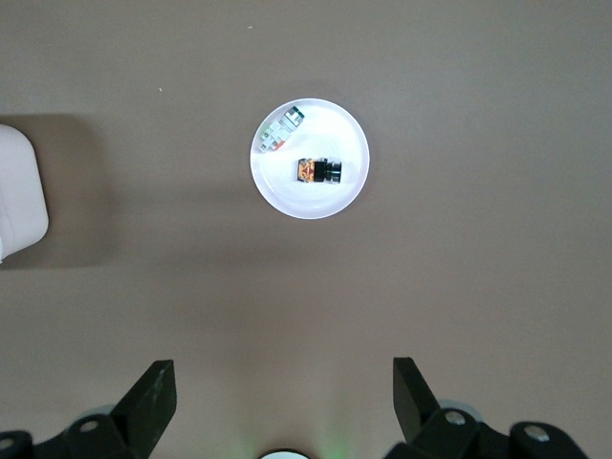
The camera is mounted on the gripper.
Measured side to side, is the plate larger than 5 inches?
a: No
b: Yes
b

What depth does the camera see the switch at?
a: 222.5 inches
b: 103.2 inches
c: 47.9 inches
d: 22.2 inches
d

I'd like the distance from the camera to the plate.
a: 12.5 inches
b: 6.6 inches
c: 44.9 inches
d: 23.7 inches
d

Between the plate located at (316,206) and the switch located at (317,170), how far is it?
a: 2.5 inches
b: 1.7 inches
a

